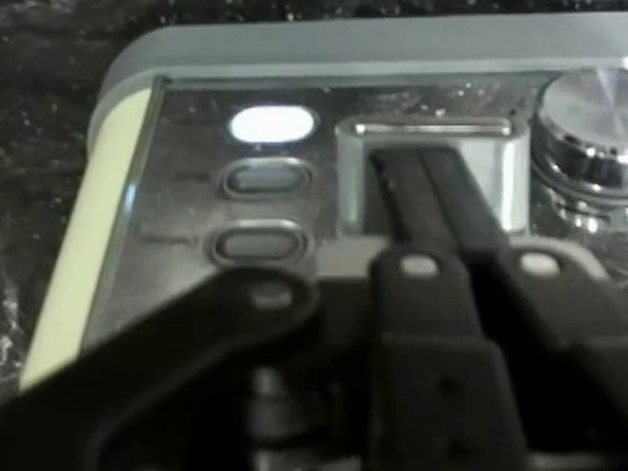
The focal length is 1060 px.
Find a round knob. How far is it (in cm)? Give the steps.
Location: (615, 131)
Endpoints: (615, 69), (615, 195)
Size in pixels = 195 - 69 = 126 px
True size ≈ 2.4 cm
Distance from the camera = focal length · true size / size in pixels = 1060 · 2.4 / 126 = 20.2 cm
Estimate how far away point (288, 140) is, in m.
0.206
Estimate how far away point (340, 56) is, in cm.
22.3
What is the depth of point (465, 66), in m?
0.217
